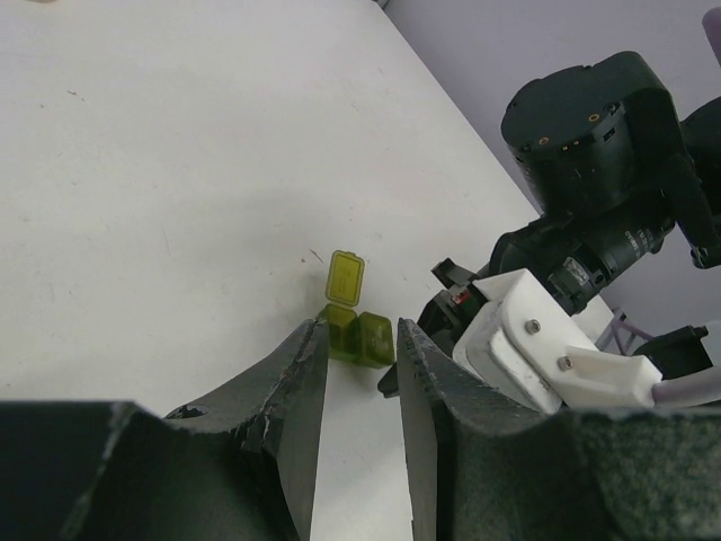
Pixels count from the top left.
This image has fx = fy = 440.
For the point at column 478, row 139 versus the point at column 320, row 505, the deeper object is the point at column 478, row 139.
Checking the point at column 370, row 37 against the point at column 29, row 186, the one with less depth is the point at column 29, row 186.
Along the camera's viewing axis, the point at column 337, row 320 is 325 mm out.
The depth at the point at column 400, row 221 is 478 mm.
From where the picture was taken, the point at column 662, row 437 is about 32 mm away.
The point at column 320, row 505 lies at a distance from the point at column 370, row 37 of about 689 mm.
A straight line from the point at column 662, row 437 to the point at column 337, row 320 would be 297 mm long.
